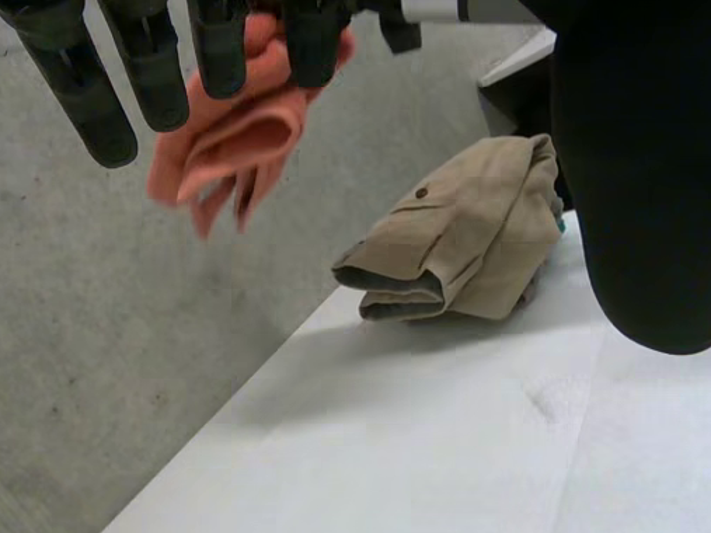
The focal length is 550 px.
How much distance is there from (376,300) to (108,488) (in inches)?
16.10

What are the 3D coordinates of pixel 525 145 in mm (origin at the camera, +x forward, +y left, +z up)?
(631, -190, 137)

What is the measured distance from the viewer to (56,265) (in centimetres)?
67.9

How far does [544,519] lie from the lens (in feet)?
1.154

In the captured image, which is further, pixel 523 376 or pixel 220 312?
pixel 220 312

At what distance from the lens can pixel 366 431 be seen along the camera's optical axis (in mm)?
544

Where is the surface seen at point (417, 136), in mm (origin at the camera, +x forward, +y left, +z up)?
(1417, -155, 330)

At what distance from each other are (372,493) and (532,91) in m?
1.687

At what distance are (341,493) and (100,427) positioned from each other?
14.56 inches

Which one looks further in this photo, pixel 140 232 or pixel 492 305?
pixel 140 232

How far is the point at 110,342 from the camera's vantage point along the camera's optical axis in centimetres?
70.8

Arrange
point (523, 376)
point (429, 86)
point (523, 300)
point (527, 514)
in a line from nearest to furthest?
1. point (527, 514)
2. point (523, 376)
3. point (523, 300)
4. point (429, 86)

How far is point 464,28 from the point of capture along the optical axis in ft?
5.878

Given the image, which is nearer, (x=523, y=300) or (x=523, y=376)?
(x=523, y=376)

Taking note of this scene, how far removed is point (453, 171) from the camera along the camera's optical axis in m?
0.669

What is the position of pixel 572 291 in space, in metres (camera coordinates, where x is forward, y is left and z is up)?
(0.589, -0.227, -0.026)

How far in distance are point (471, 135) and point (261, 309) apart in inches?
39.65

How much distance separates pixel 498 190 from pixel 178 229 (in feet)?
1.590

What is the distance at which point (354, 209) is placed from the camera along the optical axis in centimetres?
115.8

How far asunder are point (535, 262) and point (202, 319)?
490mm

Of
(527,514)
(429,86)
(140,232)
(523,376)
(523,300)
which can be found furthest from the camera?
(429,86)

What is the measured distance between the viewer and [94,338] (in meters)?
0.694

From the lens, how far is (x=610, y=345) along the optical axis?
47.6 cm
